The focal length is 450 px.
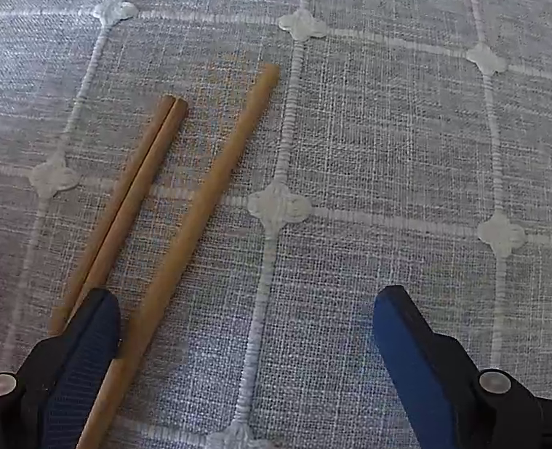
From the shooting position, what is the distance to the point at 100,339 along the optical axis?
101 mm

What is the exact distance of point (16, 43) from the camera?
145 mm

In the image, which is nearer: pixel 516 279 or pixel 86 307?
pixel 86 307

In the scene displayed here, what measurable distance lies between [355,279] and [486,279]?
0.042 meters

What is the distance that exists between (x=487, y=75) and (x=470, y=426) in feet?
0.415

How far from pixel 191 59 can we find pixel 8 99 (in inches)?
2.77

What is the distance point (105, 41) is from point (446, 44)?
127 mm

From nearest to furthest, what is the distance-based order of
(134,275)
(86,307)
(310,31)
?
(86,307) < (134,275) < (310,31)

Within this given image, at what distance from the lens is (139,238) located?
0.413ft

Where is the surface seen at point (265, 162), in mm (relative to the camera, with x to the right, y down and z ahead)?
(-3, -19, 135)

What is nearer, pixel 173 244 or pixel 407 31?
pixel 173 244

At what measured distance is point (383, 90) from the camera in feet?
0.472

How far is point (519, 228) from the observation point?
5.15 inches

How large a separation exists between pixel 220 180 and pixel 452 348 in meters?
0.080

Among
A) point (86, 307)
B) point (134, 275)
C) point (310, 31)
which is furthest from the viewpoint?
point (310, 31)

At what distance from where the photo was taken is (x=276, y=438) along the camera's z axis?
112mm

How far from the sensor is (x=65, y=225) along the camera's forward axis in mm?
126

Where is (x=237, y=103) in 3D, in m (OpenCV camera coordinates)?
(-0.012, -0.039, 0.140)

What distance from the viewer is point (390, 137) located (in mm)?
139

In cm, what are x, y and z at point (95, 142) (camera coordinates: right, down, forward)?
(-5.8, -2.6, 13.4)

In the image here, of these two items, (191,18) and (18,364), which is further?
(191,18)

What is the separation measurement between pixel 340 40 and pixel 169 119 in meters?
0.067

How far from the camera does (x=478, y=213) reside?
0.433 feet
